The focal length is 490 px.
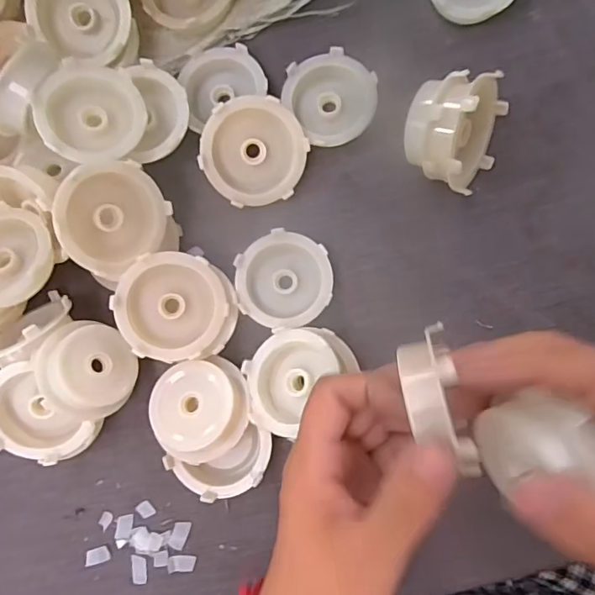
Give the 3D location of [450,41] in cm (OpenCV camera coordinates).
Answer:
(9.3, -15.5, 29.9)

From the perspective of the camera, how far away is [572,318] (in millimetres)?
272

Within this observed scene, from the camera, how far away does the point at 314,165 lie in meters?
0.29

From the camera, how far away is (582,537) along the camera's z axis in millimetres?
160

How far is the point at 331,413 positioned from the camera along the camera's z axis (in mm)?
205

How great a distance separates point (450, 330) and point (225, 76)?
8.05 inches

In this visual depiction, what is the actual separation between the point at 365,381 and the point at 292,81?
0.594ft

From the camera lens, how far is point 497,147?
0.29 metres

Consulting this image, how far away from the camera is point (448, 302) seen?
0.28 m

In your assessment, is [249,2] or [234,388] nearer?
[234,388]

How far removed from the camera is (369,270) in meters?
0.29

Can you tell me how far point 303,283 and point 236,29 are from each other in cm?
16.2

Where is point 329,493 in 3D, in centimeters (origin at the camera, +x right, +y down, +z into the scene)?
(1.3, 7.9, 19.9)

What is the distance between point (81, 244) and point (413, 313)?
18.4 centimetres

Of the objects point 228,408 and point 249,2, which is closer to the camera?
point 228,408

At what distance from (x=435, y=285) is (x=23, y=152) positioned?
0.25 m

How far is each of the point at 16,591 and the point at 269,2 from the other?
0.39 meters

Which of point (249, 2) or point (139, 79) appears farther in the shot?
point (249, 2)

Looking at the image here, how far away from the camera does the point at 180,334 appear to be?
276 millimetres

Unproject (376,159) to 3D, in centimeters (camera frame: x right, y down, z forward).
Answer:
(4.7, -8.3, 29.5)

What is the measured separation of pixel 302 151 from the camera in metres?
0.28
